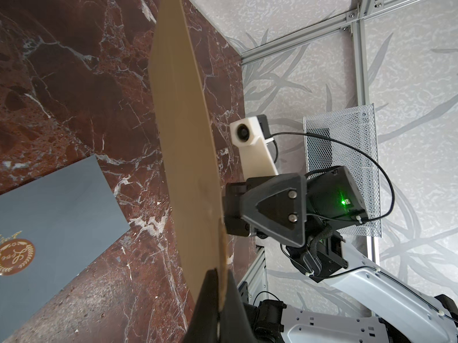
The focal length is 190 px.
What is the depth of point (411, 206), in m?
0.576
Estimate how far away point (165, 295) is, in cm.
33.6
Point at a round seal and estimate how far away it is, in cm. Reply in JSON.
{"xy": [11, 257], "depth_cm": 17.8}
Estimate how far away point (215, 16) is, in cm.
56.9
